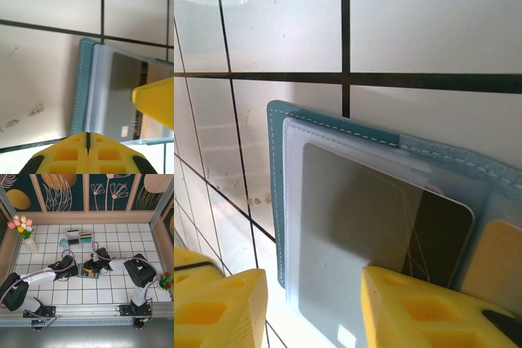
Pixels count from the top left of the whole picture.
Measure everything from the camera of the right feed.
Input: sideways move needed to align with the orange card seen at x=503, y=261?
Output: That's 0.044m to the right.
